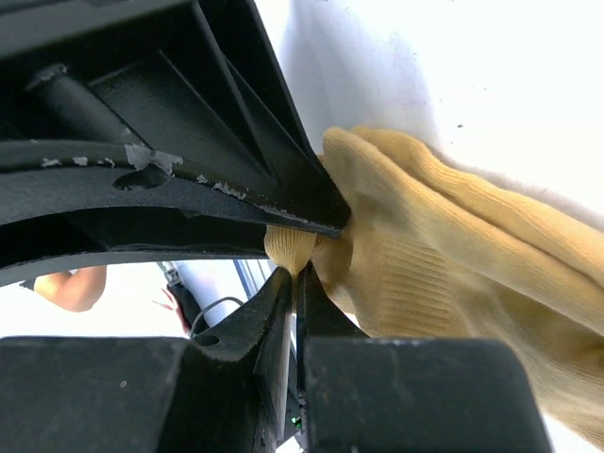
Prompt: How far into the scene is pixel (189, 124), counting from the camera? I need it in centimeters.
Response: 8.9 centimeters or so.

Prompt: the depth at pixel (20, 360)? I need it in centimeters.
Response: Around 3.3 centimeters.

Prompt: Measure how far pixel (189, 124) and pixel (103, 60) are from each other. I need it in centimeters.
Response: Close to 2.2 centimeters.

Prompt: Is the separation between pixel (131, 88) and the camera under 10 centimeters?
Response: yep

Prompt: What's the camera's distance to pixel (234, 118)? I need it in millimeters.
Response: Looks like 96 millimeters.

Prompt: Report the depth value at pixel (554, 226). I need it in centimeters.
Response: Maybe 7.8 centimeters.

